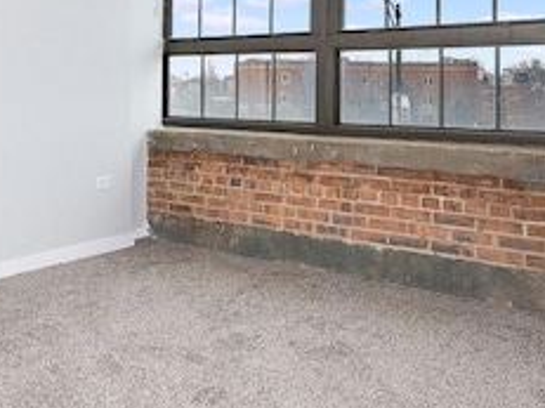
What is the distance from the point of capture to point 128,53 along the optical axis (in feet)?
15.9

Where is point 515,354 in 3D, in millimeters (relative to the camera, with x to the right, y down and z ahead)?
(941, 585, 3368)

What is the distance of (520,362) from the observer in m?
3.29

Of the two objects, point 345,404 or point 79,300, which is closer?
point 345,404

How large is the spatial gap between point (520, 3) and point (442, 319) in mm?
1700

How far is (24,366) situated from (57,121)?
76.0 inches

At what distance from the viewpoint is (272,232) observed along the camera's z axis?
4705 mm

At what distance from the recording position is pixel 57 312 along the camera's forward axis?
3532mm

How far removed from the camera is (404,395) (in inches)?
113

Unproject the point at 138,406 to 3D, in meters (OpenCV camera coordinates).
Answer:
(-0.48, 0.69, 2.58)

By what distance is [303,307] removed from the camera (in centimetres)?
381

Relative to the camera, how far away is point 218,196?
4.90m

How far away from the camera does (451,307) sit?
158 inches

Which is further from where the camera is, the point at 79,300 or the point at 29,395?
the point at 79,300

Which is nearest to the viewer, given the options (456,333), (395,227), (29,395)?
(29,395)

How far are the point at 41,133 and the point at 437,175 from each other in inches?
89.3

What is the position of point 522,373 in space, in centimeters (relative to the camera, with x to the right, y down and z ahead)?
(91, 62, 316)

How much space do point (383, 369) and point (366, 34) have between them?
2.14 m

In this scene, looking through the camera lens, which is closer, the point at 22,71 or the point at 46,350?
the point at 46,350

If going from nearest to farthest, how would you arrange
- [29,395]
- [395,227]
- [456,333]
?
[29,395] → [456,333] → [395,227]

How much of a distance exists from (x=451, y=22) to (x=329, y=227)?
4.45 ft

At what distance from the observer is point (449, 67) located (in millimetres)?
4303

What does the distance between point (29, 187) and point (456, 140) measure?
245 cm
